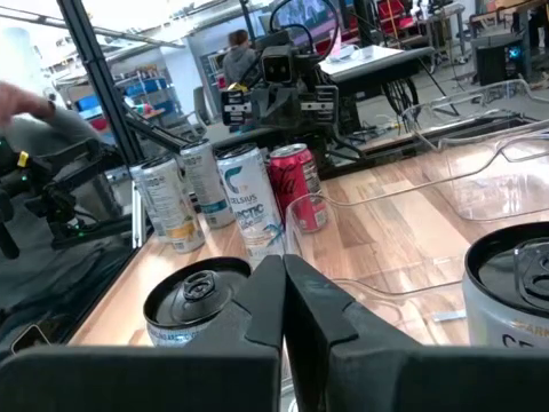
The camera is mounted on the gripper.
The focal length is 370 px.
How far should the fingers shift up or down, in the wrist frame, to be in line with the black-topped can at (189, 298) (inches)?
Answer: 1.6 down
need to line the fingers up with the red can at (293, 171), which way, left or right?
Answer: right
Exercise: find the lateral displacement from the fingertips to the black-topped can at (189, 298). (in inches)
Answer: 1.4 left
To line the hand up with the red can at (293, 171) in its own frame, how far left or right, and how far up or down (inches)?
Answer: 2.2 right and 3.0 down
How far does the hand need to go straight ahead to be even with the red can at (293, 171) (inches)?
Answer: 16.0
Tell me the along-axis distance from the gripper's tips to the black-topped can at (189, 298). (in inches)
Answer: 1.9
